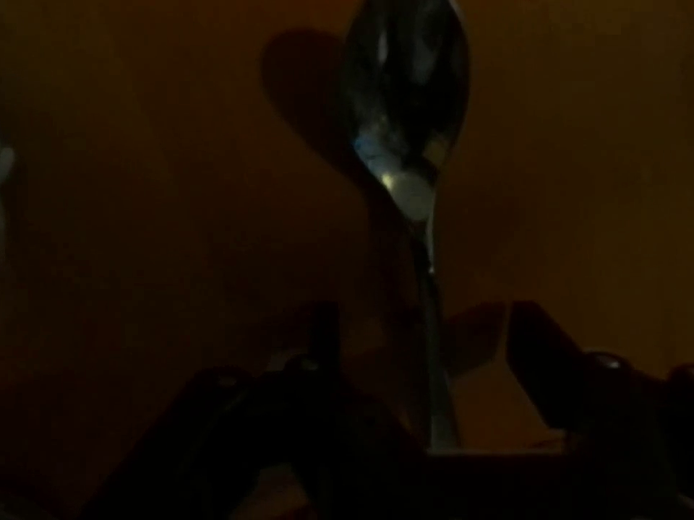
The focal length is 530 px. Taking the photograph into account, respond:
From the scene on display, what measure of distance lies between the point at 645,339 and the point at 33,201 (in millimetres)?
193

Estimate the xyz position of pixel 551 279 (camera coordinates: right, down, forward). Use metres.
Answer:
(0.064, 0.006, 0.167)

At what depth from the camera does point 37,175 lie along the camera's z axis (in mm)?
138

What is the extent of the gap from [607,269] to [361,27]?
0.361 feet

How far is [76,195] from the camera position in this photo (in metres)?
0.141

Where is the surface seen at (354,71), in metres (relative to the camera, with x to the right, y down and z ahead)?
(0.002, -0.041, 0.116)

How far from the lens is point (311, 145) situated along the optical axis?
143 mm

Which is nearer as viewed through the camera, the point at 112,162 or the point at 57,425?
the point at 112,162

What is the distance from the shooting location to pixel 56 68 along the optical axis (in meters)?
0.129

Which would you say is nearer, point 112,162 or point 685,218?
point 112,162

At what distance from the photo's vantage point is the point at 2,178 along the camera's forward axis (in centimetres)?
12.7

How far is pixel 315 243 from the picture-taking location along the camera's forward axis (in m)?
0.154

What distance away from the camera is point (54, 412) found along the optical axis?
165mm

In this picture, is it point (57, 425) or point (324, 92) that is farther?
point (57, 425)

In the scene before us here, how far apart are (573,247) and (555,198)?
0.018 meters

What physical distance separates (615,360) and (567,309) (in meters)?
0.048

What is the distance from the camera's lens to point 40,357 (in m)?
0.157

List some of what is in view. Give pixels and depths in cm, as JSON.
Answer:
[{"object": "metal spoon", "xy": [405, 87], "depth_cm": 11.9}]
